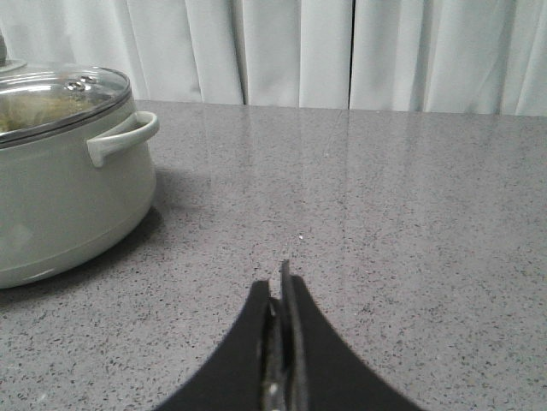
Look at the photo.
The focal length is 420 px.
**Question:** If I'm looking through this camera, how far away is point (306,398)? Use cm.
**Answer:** Maybe 6.4 centimetres.

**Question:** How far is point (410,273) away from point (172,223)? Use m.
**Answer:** Roughly 0.246 metres.

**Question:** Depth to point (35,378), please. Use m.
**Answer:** 0.290 metres.

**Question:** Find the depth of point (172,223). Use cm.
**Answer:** Roughly 45.2 centimetres from the viewpoint.

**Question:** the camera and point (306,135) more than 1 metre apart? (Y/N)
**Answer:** N

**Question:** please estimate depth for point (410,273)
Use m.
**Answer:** Estimated at 0.365 metres.

